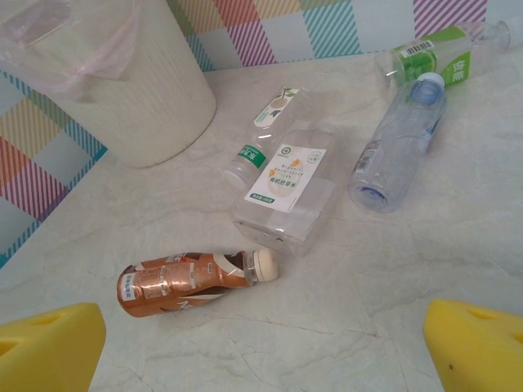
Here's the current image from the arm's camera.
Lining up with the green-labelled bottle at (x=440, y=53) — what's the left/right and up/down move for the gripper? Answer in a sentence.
You'd go 209 millimetres right and 59 millimetres up.
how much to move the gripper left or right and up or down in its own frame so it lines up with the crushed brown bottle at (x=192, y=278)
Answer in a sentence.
The alignment correction needed for the crushed brown bottle at (x=192, y=278) in the gripper's own frame is 67 millimetres left and 139 millimetres down.
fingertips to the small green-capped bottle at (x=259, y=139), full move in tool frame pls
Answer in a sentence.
Using the gripper's own axes, the move from the fingertips to the small green-capped bottle at (x=259, y=139) is 1 millimetre left, 44 millimetres down and 338 millimetres forward.
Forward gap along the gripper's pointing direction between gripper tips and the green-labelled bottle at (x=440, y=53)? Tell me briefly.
Still 337 millimetres.
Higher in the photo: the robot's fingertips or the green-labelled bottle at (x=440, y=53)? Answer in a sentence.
In the photo, the green-labelled bottle at (x=440, y=53) appears higher than the robot's fingertips.
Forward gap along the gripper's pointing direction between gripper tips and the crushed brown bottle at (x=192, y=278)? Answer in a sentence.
It's 180 millimetres.
